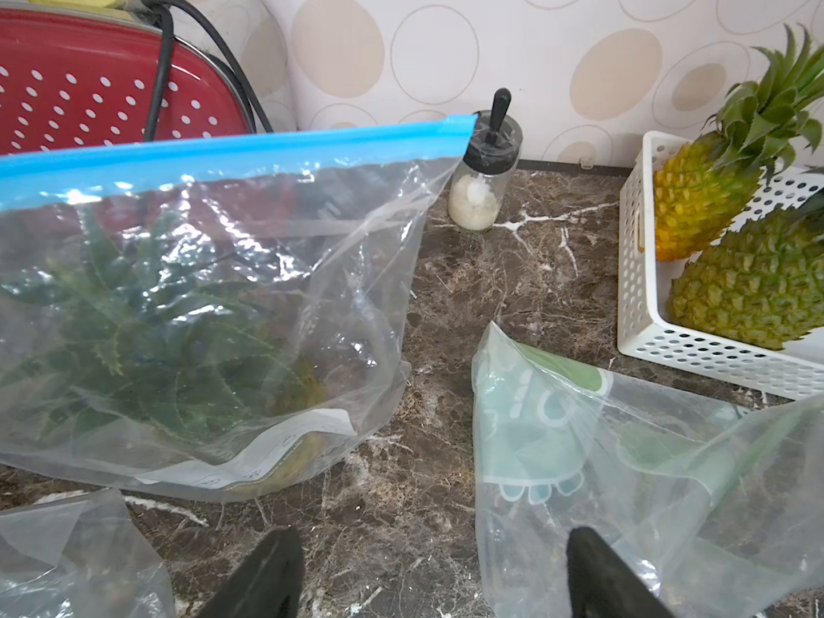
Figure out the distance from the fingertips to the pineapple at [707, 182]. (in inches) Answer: ~17.5 inches
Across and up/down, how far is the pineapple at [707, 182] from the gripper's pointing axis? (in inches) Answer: 11.0 inches to the right, then 1.6 inches up
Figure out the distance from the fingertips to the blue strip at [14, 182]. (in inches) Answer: ~5.3 inches
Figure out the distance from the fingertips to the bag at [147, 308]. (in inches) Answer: ~4.4 inches
